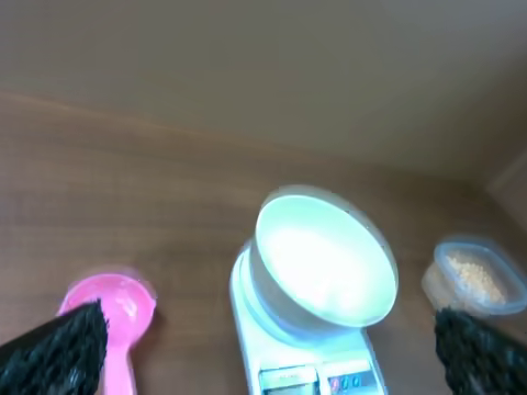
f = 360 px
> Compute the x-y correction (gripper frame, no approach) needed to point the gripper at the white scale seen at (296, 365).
right 0.7in and down 9.2in
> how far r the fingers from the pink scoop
roughly 11.4in
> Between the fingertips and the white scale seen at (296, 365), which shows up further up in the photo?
the fingertips
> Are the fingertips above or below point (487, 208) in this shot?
below
